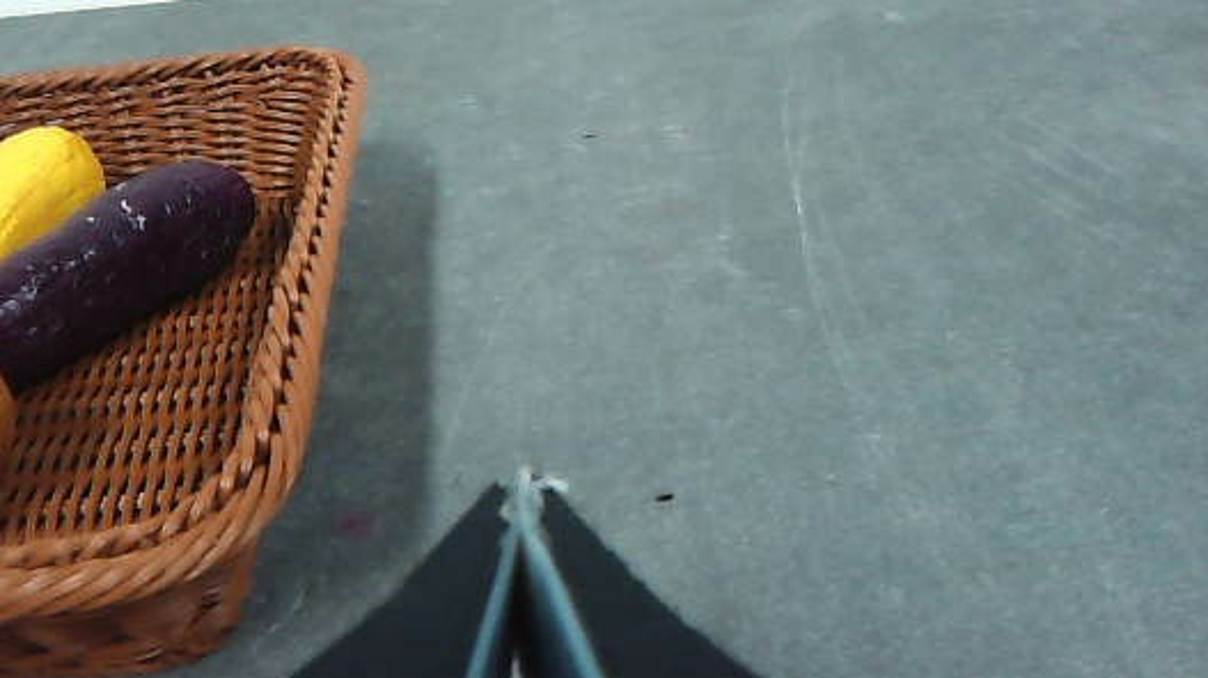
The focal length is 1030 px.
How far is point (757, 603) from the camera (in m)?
0.259
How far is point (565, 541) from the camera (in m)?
0.109
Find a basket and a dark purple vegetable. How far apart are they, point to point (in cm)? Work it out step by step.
Basket: pixel (104, 562), depth ≈ 20.3 cm
Dark purple vegetable: pixel (159, 234), depth ≈ 35.0 cm
Offset across the image ≈ 8.6 cm
Depth offset = 35.0 - 20.3 = 14.7 cm
Distance = sqrt(offset across the image^2 + depth offset^2) = sqrt(8.6^2 + 14.7^2) = 17.0 cm
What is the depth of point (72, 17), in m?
0.694
